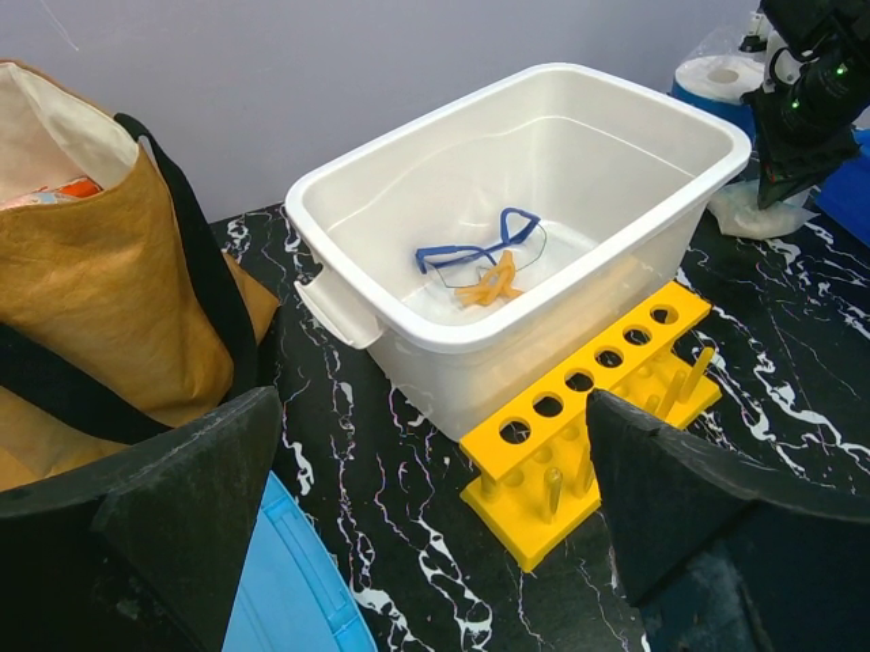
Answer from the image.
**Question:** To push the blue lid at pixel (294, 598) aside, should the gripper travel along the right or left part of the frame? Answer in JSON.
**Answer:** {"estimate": "left"}

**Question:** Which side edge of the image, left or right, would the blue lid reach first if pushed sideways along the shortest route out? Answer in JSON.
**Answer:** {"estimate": "left"}

